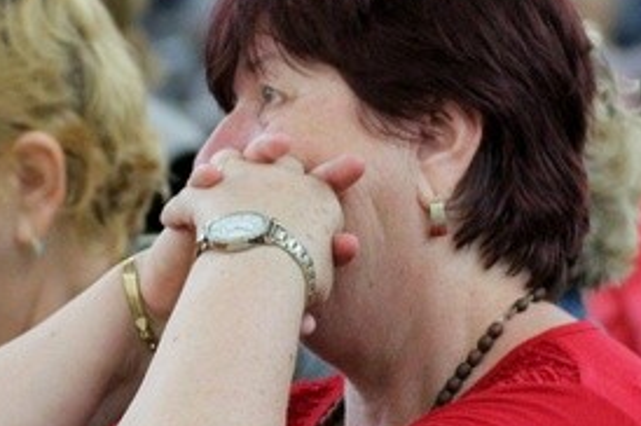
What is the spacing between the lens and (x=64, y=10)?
18.8 feet

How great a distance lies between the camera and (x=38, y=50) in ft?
18.6

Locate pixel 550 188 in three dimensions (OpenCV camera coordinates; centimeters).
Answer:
(19, -2, 425)

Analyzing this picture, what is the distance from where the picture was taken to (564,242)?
4.33m

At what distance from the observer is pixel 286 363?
3903 mm

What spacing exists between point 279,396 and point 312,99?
1.09 feet

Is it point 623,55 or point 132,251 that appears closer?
point 132,251

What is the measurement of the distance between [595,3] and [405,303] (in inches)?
458

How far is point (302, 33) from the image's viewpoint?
13.6 ft

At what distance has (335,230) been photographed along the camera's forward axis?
4.02 meters

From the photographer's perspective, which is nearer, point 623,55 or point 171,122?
point 171,122

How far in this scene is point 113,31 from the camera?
5817 millimetres

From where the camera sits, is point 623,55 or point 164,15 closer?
point 623,55

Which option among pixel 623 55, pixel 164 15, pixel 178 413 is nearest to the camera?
pixel 178 413

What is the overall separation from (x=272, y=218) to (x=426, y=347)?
299mm

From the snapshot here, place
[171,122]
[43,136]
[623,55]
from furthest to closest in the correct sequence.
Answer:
[623,55]
[171,122]
[43,136]

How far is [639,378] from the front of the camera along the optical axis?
4.08m

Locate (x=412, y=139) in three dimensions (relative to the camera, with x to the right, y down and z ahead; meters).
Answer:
(0.07, -0.06, 4.14)

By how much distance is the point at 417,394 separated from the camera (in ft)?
14.0

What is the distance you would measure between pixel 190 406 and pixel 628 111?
5.81 feet

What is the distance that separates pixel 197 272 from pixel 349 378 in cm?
39

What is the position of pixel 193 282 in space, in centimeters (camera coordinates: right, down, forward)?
(-10, 5, 399)

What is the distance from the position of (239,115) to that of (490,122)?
217 mm
